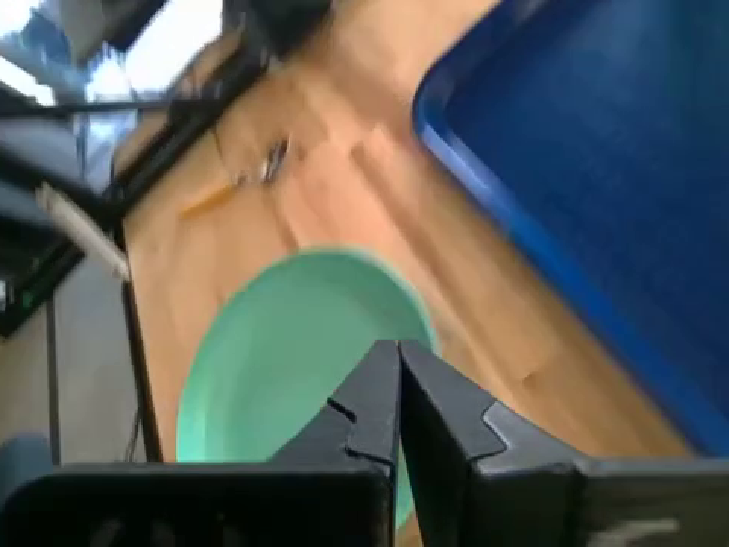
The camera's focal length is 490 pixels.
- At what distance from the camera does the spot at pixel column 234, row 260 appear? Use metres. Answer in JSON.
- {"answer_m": 0.526}
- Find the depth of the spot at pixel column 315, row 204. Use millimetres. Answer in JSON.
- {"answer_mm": 489}
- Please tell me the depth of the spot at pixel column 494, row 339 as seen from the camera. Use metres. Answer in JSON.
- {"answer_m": 0.342}
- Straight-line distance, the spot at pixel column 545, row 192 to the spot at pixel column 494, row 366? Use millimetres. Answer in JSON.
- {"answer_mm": 132}
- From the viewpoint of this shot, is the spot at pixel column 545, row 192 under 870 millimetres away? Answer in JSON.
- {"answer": true}
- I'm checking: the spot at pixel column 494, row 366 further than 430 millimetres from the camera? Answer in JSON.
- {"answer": false}
